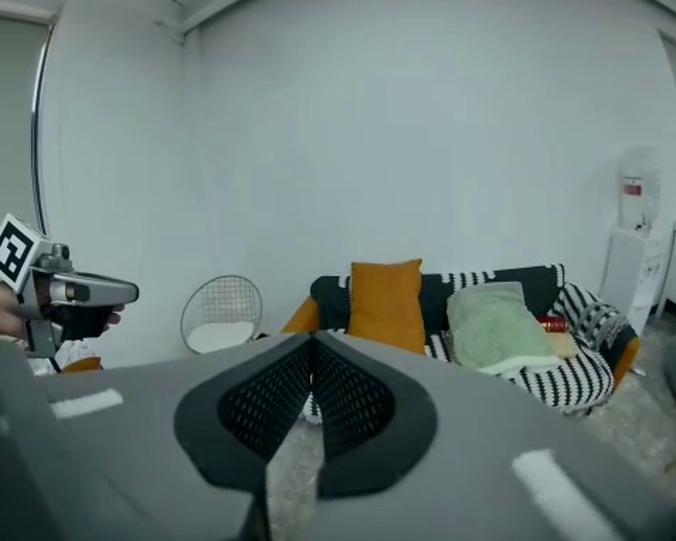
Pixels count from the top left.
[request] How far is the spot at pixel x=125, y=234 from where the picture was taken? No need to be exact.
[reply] 1.0 m.
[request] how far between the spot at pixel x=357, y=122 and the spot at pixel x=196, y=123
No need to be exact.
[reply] 1.4 m.
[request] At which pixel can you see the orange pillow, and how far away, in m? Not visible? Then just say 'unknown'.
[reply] x=386, y=303, 1.3 m
